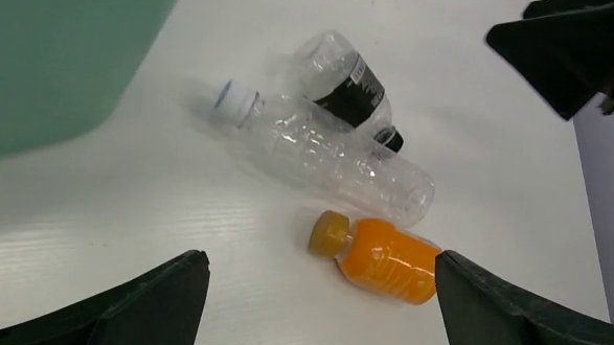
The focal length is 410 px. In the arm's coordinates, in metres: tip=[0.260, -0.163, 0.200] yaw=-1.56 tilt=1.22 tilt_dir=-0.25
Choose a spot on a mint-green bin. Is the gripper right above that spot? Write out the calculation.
Mint-green bin: at (59, 67)
Where the gripper would land: (183, 286)
Offset right in the image ~ -0.089 m
Offset up in the image ~ 0.078 m
Image right, in the arm's axes = (cos(yaw), sin(yaw)) = (cos(-1.56), sin(-1.56)) = (0.011, -1.000)
Image up, in the arm's axes = (-sin(yaw), cos(yaw)) = (1.000, 0.011)
Move = offset right * image right + offset up * image up = -0.089 * (0.011, -1.000) + 0.078 * (1.000, 0.011) = (0.077, 0.090) m
New position = tip + move = (0.260, -0.163) + (0.077, 0.090) = (0.337, -0.073) m
Distance to move = sqrt(0.077**2 + 0.090**2) = 0.118 m
Lined up (within 0.02 m)? 0.118 >= 0.02, so no
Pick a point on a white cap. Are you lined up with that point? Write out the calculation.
White cap: at (235, 100)
Where the gripper would land: (183, 286)
Offset right in the image ~ 0.014 m
Offset up in the image ~ 0.133 m
Image right, in the arm's axes = (cos(yaw), sin(yaw)) = (cos(-1.56), sin(-1.56)) = (0.011, -1.000)
Image up, in the arm's axes = (-sin(yaw), cos(yaw)) = (1.000, 0.011)
Move = offset right * image right + offset up * image up = 0.014 * (0.011, -1.000) + 0.133 * (1.000, 0.011) = (0.133, -0.013) m
New position = tip + move = (0.260, -0.163) + (0.133, -0.013) = (0.393, -0.176) m
Distance to move = sqrt(0.133**2 + (-0.013)**2) = 0.134 m
Lined up (within 0.02 m)? 0.134 >= 0.02, so no
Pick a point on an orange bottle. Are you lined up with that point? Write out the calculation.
Orange bottle: at (380, 257)
Where the gripper would land: (183, 286)
Offset right in the image ~ 0.145 m
Offset up in the image ~ 0.025 m
Image right, in the arm's axes = (cos(yaw), sin(yaw)) = (cos(-1.56), sin(-1.56)) = (0.011, -1.000)
Image up, in the arm's axes = (-sin(yaw), cos(yaw)) = (1.000, 0.011)
Move = offset right * image right + offset up * image up = 0.145 * (0.011, -1.000) + 0.025 * (1.000, 0.011) = (0.027, -0.145) m
New position = tip + move = (0.260, -0.163) + (0.027, -0.145) = (0.287, -0.308) m
Distance to move = sqrt(0.027**2 + (-0.145)**2) = 0.147 m
Lined up (within 0.02 m)? 0.147 >= 0.02, so no
